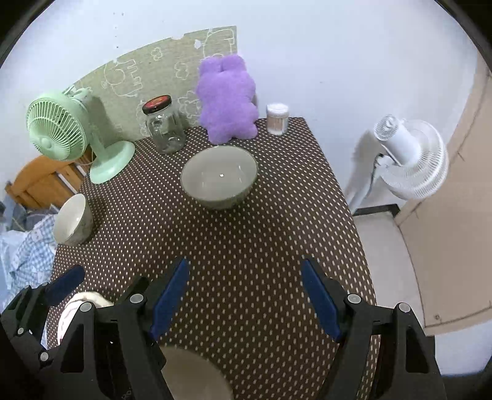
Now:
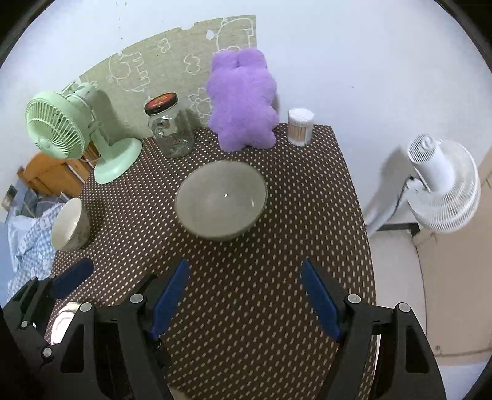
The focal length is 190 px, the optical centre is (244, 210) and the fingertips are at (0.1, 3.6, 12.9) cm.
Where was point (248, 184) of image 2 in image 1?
[241, 162]
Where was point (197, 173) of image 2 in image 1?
[195, 158]
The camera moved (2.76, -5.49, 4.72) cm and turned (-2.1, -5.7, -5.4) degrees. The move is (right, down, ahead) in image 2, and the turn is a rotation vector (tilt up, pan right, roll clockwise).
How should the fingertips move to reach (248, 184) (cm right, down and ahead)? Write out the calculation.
Match in image 1: (241, 162)
Lens distortion: small
With the camera's turn undone = (241, 162) rotated by (2.1, 5.7, 5.4) degrees = (265, 155)
Shift in y = 155 − 184 = -29 px
Pixels from centre = 155 − 210 = -55 px
Depth = (focal length × move down − pixels from centre × move ahead) ÷ shift = (190 × (-5.49) − (-55) × 4.72) ÷ (-29) = (-1043.1 − (-259.6)) ÷ (-29) = -783.5 ÷ (-29) = 27.0 cm
Right of the camera = (x − centre x) × depth ÷ focal length = (248 − 244) × 27.0 ÷ 190 = 0.6 cm
Down from the camera = (y − centre y) × depth ÷ focal length = (184 − 210) × 27.0 ÷ 190 = -3.7 cm
From the fingertips = (right, down, depth) − fingertips = (0.6, -3.7, 27.0) − (0.1, 3.6, 12.9) = (0.5, -7.3, 14.1) cm
Is that point where the fingertips would close? no
